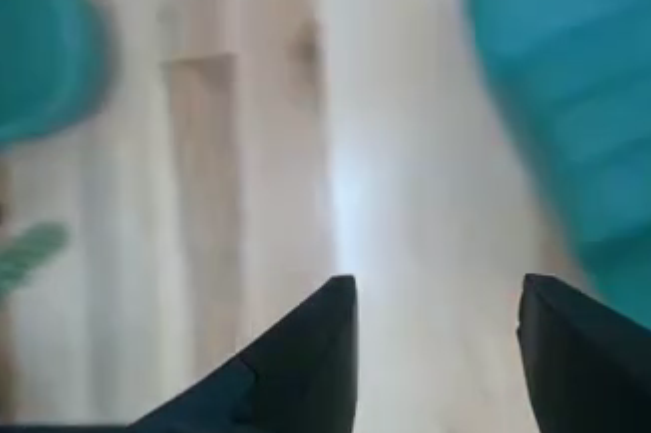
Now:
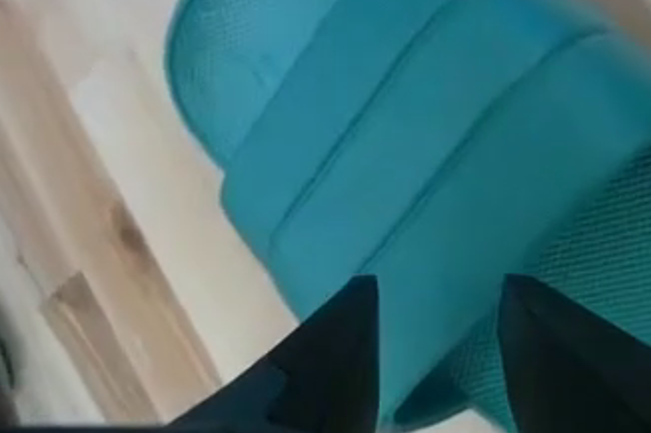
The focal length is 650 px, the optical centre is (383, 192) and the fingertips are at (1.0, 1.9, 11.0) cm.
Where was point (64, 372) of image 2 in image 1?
[155, 129]
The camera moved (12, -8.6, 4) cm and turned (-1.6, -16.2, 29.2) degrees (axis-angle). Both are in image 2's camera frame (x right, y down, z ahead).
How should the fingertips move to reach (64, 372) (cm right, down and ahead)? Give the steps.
Match in image 1: (155, 129)
Lens distortion: small
Without the rotation = (155, 129) rotated by (1.6, 16.2, -29.2) degrees = (334, 184)
Shift in x = 334 - 64 = 270 px
Pixels from centre = 334 - 383 = -49 px
Depth = (focal length * move right - pixels from centre * move ahead) / shift = (650 * 12 - (-49) * 4) / 270 = (7800 - (-196)) / 270 = 7996 / 270 = 29.6 cm
Right of the camera ~ -14.7 cm
Down from the camera ~ 8.3 cm
Offset = (right, down, depth) - fingertips = (-14.7, 8.3, 29.6) - (1.0, 1.9, 11.0) = (-15.7, 6.4, 18.6) cm
If I closed now, would that point be between the fingertips? no
